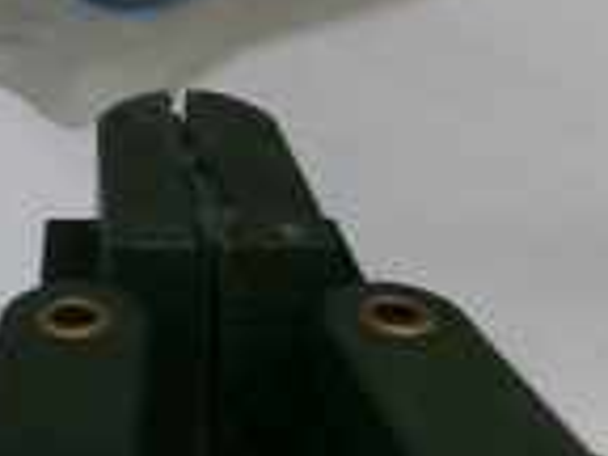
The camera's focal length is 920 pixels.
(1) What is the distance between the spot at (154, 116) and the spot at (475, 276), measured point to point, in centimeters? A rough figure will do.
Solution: ~11 centimeters
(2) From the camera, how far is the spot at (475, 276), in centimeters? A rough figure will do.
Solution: Estimated at 21 centimeters.
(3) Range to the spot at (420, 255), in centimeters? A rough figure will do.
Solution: Depth: 21 centimeters.
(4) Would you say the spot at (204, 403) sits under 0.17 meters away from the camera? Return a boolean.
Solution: true
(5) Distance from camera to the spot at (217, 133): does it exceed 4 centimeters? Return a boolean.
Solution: true
